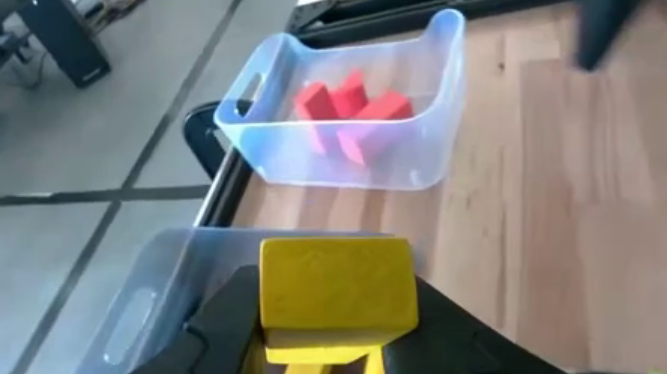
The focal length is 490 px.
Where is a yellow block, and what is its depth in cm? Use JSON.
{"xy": [340, 302], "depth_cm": 8.2}
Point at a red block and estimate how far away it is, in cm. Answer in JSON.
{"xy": [350, 98], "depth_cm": 45.0}
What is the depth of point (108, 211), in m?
2.137
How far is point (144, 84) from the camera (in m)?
2.864
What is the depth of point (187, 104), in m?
2.496
